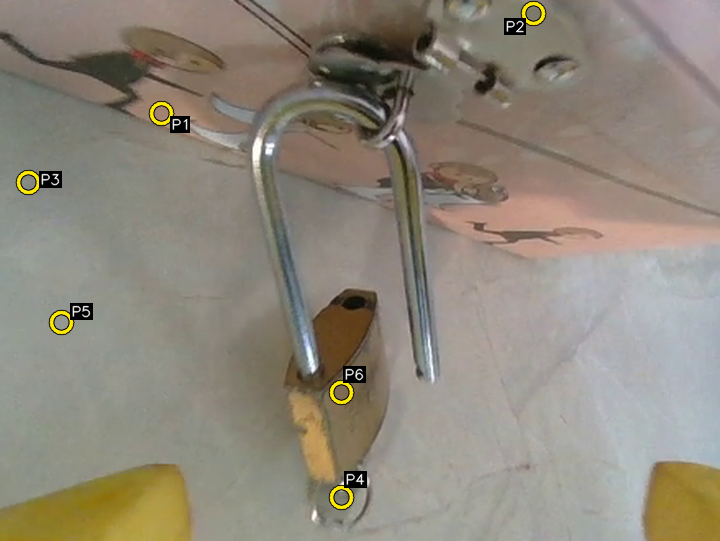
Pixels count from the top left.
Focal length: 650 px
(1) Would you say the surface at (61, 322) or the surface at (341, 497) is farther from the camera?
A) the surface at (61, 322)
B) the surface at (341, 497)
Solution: B
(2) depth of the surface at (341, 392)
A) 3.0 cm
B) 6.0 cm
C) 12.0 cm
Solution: C
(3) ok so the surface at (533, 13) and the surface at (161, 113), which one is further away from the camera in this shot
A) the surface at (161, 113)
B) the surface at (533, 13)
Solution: A
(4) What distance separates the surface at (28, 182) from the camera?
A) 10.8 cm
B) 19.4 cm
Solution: A
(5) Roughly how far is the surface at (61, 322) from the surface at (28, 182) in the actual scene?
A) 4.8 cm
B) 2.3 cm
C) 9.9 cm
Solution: B
